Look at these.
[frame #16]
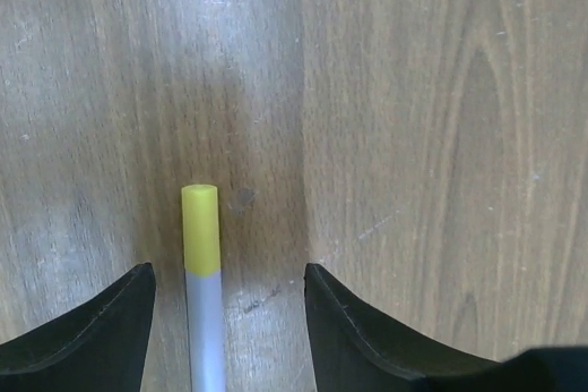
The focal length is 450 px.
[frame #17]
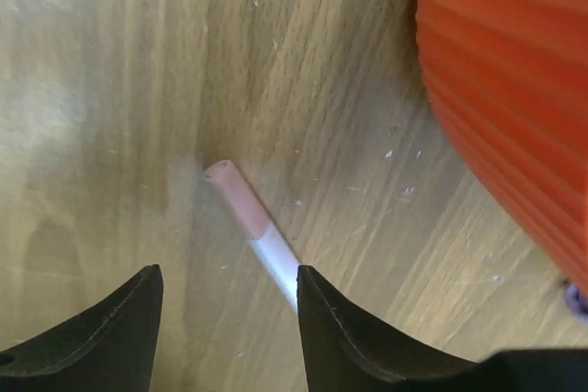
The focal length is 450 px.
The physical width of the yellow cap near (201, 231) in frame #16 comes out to 1.2 cm.
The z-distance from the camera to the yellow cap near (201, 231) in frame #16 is 15.3 cm.
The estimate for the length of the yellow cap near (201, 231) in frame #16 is 3.2 cm.
